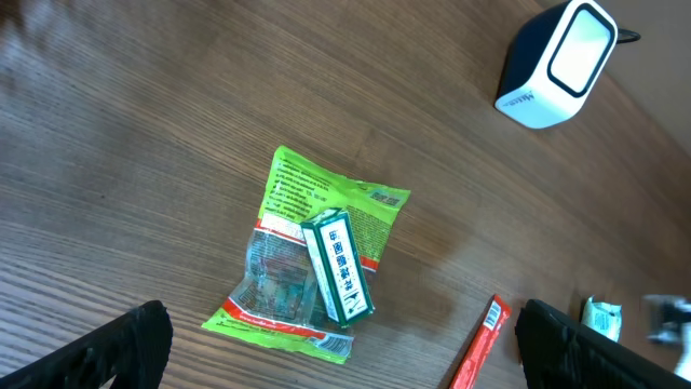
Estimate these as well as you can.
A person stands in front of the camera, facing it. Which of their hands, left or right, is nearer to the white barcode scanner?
left
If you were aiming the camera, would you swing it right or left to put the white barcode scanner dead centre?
right
